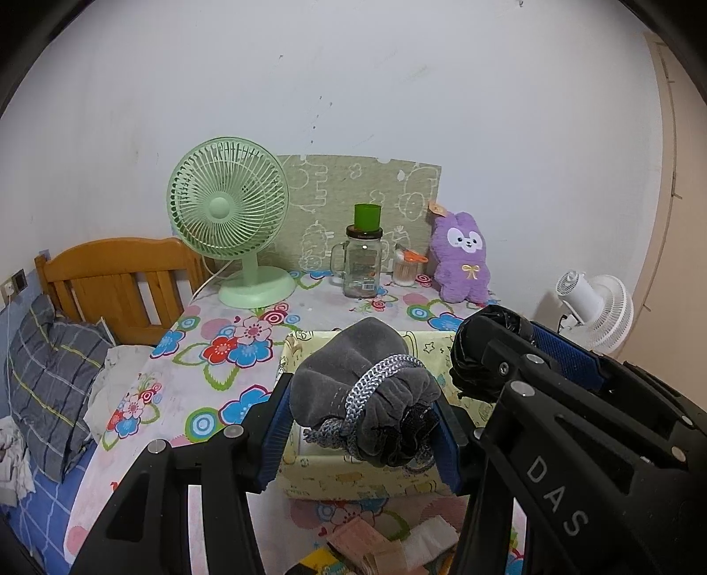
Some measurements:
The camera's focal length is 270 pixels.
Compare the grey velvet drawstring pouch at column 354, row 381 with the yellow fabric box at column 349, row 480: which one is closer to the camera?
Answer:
grey velvet drawstring pouch
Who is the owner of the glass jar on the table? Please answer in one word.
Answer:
Unknown
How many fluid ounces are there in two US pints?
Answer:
There are 32 US fluid ounces in two US pints.
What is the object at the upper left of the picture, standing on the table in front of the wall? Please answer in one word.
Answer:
Fan
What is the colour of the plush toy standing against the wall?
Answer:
The plush toy is purple.
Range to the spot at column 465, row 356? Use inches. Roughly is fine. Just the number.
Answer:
5
